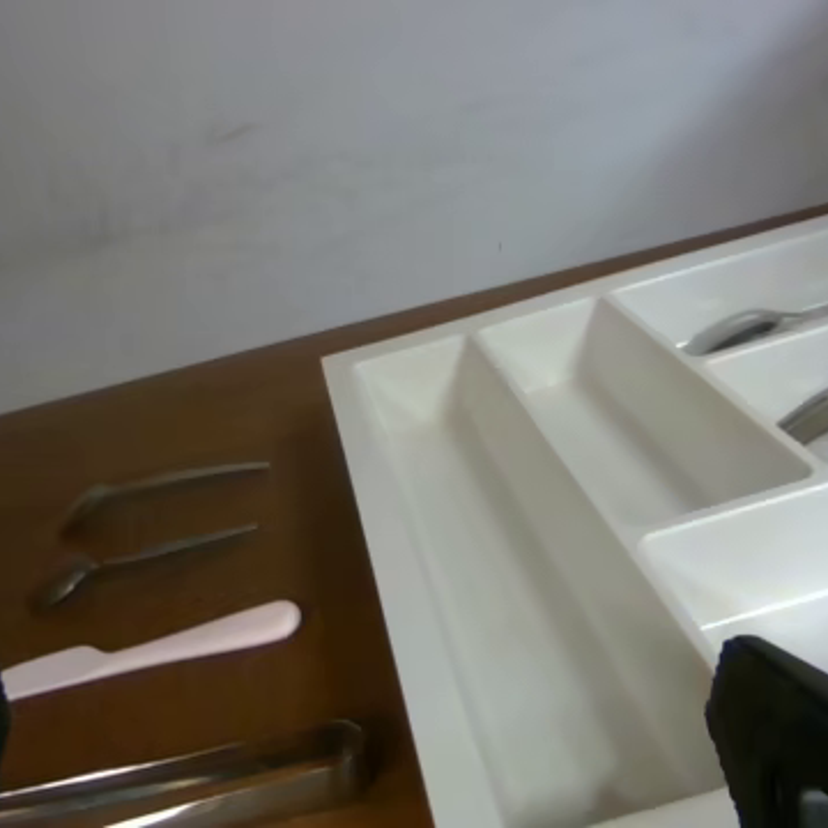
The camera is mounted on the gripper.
1. Do we move right or left to line up with the pale plastic utensil at (261, 624)?
left
2. Along the tool's pointing axis, how far past the tip is the pale plastic utensil at (261, 624)?
19.5 cm
3. The distance from the gripper fingertips to the tray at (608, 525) is what?
20.8 cm
